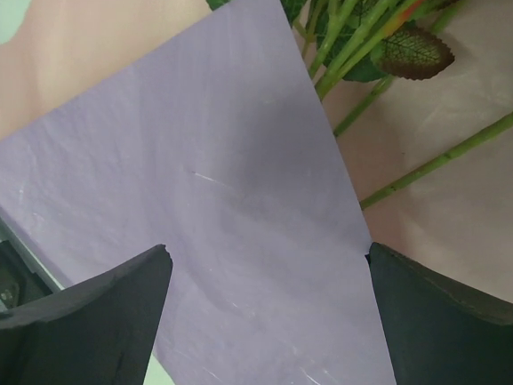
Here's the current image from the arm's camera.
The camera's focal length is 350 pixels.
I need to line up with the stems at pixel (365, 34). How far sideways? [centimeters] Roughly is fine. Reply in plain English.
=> The off-center distance of the stems at pixel (365, 34) from the gripper centerline is 3 centimetres right.
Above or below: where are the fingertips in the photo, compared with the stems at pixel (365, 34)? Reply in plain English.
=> In the photo, the fingertips are below the stems at pixel (365, 34).
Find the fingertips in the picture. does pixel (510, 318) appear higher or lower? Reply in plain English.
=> In the picture, pixel (510, 318) appears lower than the fingertips.
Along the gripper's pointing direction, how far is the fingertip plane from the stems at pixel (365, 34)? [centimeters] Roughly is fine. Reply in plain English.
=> In the pointing direction, the distance still to close between the jaws and the stems at pixel (365, 34) is 4 centimetres.
